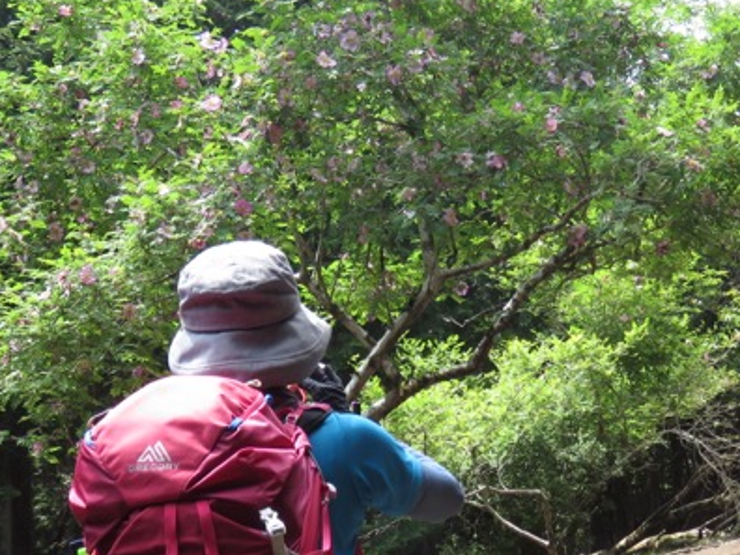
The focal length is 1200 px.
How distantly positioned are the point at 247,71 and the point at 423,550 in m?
9.65

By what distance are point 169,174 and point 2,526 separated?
40.3ft

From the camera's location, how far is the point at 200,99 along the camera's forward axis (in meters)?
7.08

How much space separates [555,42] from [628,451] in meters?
6.85

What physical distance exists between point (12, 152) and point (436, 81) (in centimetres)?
301

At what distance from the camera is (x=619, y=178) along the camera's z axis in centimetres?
652

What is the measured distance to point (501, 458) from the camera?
40.2 ft

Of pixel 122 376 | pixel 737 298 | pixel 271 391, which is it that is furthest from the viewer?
pixel 737 298

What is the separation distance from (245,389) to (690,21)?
6.51 meters

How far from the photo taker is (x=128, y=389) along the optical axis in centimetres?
777

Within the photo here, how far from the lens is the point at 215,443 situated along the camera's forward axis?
1759mm

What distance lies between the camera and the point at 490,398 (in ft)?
40.9

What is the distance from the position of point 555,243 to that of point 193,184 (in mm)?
2631

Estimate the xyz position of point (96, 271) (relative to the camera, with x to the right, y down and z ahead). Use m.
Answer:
(-1.48, -0.03, 6.64)

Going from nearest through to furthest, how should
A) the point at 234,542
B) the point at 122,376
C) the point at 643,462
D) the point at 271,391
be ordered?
1. the point at 234,542
2. the point at 271,391
3. the point at 122,376
4. the point at 643,462

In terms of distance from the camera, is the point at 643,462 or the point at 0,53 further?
the point at 0,53

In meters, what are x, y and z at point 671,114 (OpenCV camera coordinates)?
(1.65, -0.89, 6.52)

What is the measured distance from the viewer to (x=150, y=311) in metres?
6.77

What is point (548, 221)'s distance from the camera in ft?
23.8

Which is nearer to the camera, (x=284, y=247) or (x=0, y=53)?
(x=284, y=247)

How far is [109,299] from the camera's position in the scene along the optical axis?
670 centimetres

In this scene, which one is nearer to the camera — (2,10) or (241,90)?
(241,90)

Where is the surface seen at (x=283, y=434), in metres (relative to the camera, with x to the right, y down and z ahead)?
(-0.13, 0.23, 1.81)
